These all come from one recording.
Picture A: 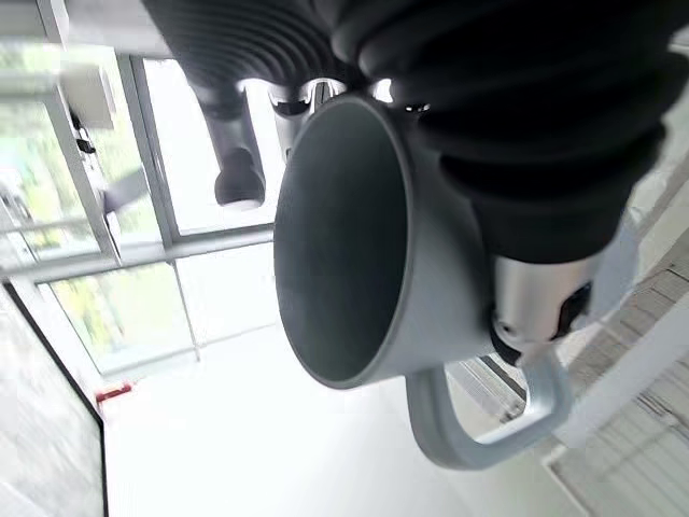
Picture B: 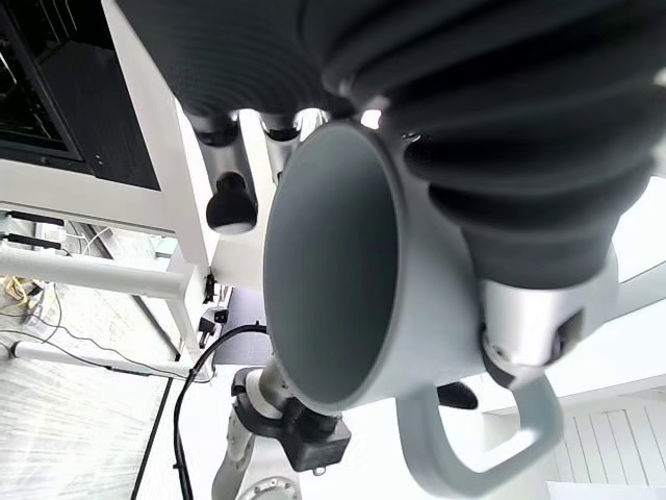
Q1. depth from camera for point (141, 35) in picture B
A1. approx. 7.2cm

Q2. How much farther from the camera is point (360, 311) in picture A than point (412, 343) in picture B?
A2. 5.8cm

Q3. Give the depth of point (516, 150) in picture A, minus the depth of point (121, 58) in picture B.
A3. -21.4cm

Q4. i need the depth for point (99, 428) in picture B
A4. approx. 170.9cm

